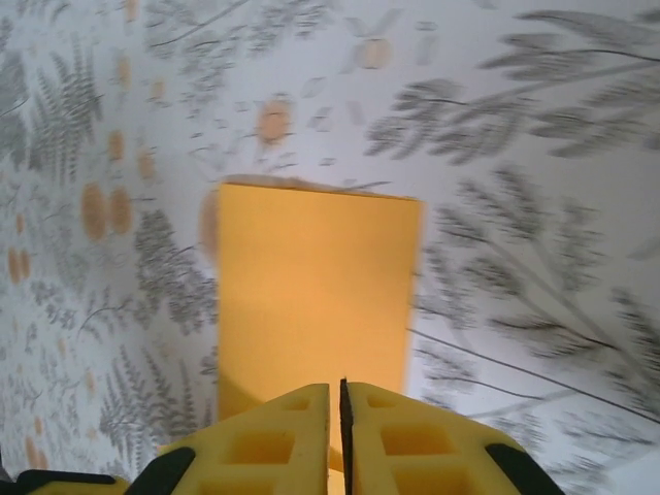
Is it the case that the spot at (x=185, y=249) is closer to the camera than the spot at (x=291, y=350)? Yes or no?
no
Is it the case that the spot at (x=642, y=358) is closer to the camera than the spot at (x=430, y=234)? Yes or no?
yes
Looking at this photo, what's the depth of the spot at (x=533, y=301)? Measure in m. Number only.
0.104
